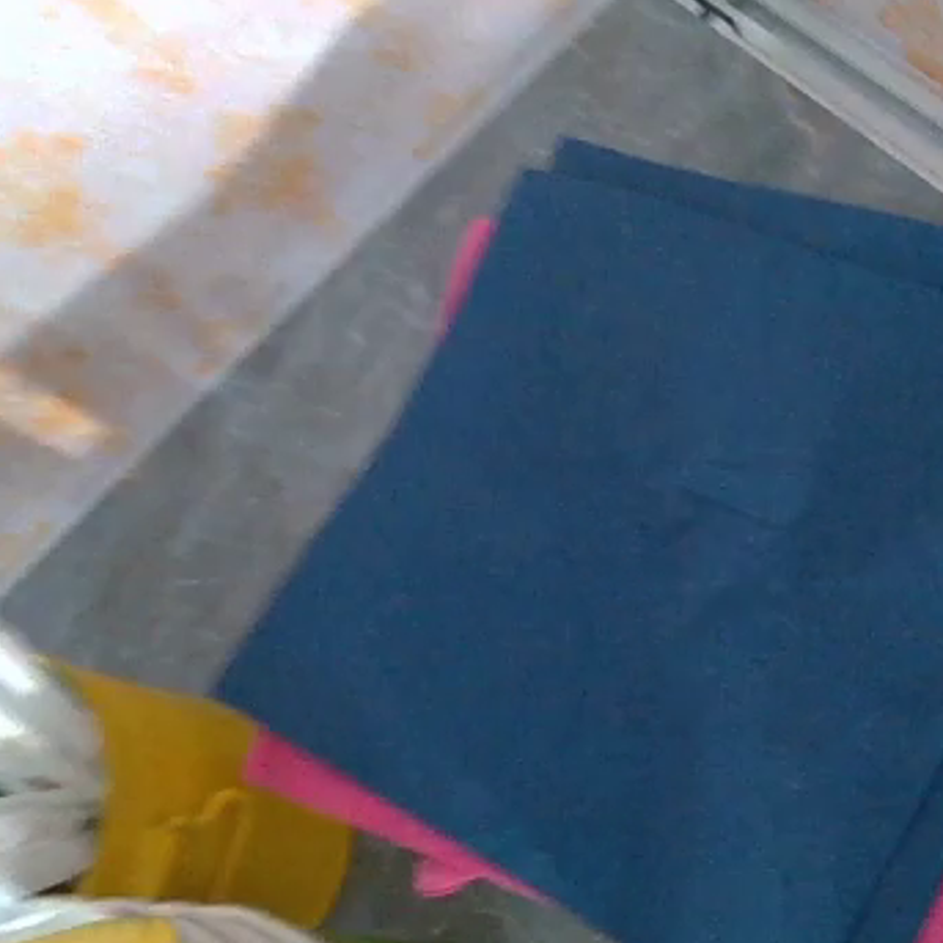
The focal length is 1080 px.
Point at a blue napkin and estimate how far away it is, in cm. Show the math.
Location: (677, 584)
Edges: (525, 879), (916, 225)
Span in pixels = sqrt((916 - 525)^2 + (879 - 225)^2) = 762 px
Actual span ≈ 20.9 cm
Distance from the camera = focal length * actual span / span in pixels = 1080 * 20.9 / 762 = 29.6 cm
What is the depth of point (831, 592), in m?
0.278
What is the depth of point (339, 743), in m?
0.306
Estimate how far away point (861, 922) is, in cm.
24.9
